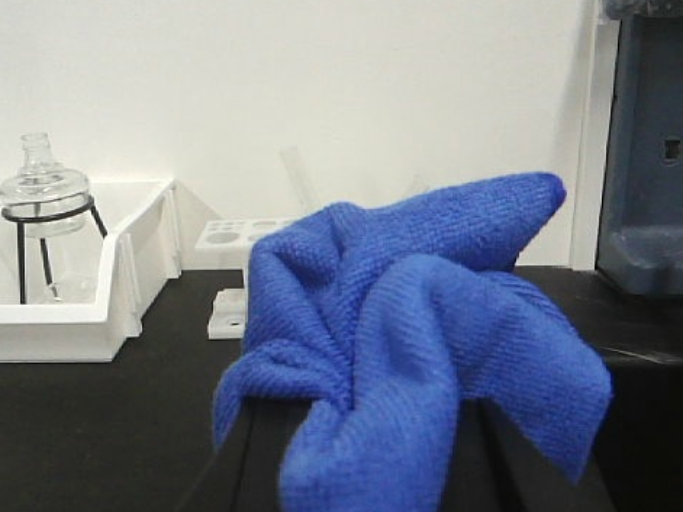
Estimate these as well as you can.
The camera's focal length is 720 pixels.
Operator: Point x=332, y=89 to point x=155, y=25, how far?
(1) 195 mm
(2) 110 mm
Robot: 1
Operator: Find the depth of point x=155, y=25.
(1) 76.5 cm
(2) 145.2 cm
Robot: 1
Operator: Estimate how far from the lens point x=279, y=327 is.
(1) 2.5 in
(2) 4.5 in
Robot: 2
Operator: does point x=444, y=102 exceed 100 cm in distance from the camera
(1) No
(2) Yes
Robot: 1
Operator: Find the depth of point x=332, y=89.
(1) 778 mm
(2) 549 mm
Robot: 1
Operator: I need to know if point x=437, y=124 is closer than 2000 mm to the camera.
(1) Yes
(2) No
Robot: 1
